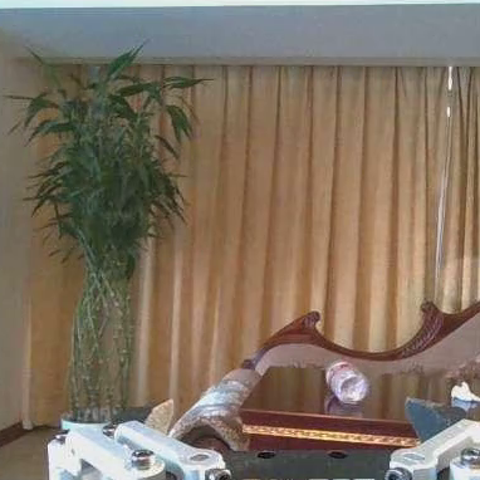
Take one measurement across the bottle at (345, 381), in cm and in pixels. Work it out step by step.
Physical span ~ 6.1 cm
Edges: (334, 393), (357, 370)
Span in the image = sqrt((357 - 334)**2 + (393 - 370)**2) = 33 px
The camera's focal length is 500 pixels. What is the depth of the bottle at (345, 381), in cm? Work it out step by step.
Distance = focal length * physical span / span in the image = 500 * 6.1 / 33 = 92.4 cm
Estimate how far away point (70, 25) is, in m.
2.465
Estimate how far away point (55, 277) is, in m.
3.087
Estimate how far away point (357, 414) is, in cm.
87.2
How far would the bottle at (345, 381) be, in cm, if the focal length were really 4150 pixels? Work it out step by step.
Distance = focal length * physical span / span in the image = 4150 * 6.1 / 33 = 767.1 cm
